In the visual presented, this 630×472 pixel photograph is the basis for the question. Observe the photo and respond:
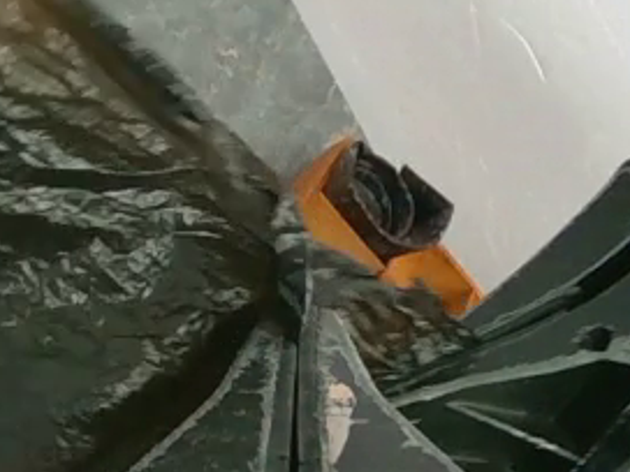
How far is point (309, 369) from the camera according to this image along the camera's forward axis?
11.3cm

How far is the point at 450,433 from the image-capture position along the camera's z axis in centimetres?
28.8

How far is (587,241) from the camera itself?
0.301m

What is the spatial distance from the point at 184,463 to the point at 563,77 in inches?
32.39

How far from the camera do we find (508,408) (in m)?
0.290

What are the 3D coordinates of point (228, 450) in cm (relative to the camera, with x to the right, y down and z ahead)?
(-0.8, 1.9, 9.0)

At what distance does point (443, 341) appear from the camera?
28.7cm

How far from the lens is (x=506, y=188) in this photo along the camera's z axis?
35.98 inches

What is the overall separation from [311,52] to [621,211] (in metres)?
0.666

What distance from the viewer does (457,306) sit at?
0.853 metres

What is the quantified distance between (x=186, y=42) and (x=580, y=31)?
332 millimetres

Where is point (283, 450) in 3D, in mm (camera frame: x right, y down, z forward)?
(-3, 19, 92)

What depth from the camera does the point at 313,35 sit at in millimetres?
952

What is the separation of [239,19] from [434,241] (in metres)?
0.268

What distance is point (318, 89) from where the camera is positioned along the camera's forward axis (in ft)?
3.019

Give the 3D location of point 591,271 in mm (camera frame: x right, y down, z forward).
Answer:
(81, 10, 296)
